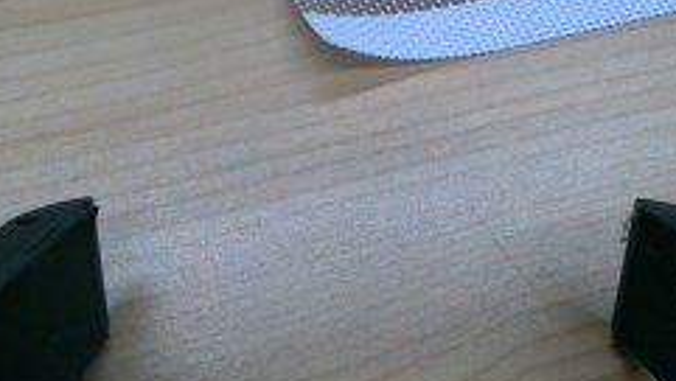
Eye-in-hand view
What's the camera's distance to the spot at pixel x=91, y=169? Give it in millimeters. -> approximately 110 millimeters
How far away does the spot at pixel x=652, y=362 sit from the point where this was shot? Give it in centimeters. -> approximately 8.6 centimeters
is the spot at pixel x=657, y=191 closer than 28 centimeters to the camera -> yes
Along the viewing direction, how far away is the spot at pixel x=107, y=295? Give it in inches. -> approximately 3.9 inches
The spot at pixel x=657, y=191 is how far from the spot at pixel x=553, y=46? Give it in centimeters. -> approximately 3.7 centimeters
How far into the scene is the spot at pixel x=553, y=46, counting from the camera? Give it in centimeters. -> approximately 13.2 centimeters
